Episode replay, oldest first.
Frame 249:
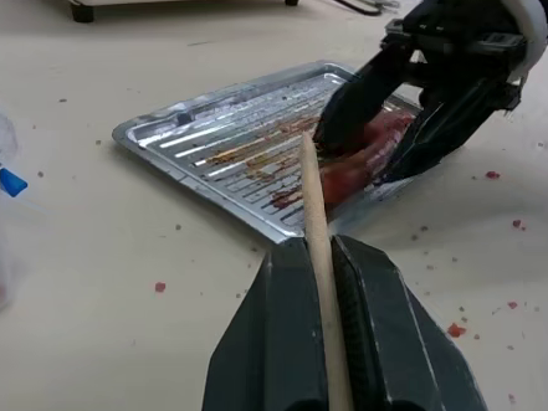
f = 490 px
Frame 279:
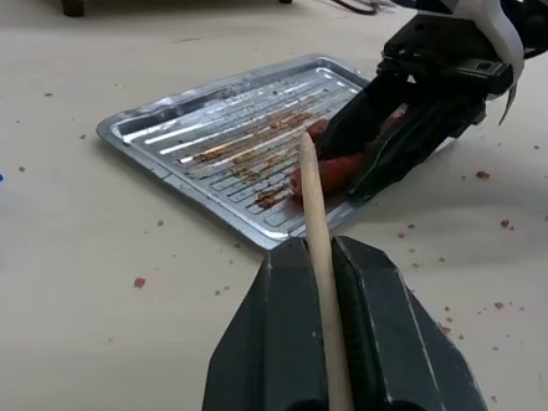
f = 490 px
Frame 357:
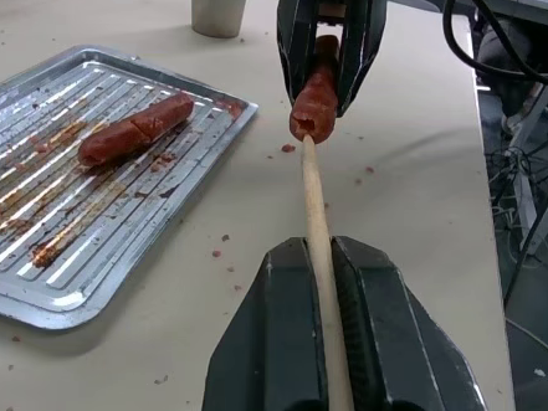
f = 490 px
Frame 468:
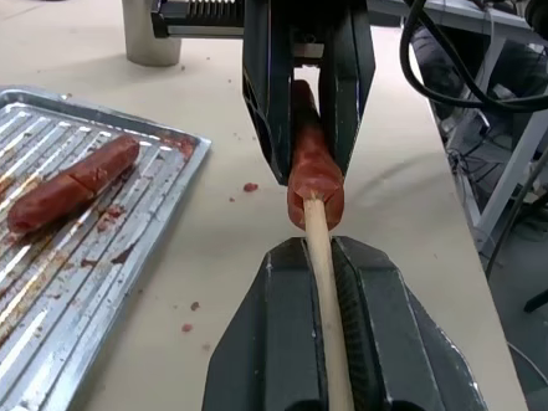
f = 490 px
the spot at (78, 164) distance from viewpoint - 25cm
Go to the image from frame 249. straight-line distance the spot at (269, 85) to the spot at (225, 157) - 12cm
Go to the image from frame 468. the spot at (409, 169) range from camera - 34cm
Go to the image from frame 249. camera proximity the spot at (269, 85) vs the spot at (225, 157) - the spot at (225, 157)
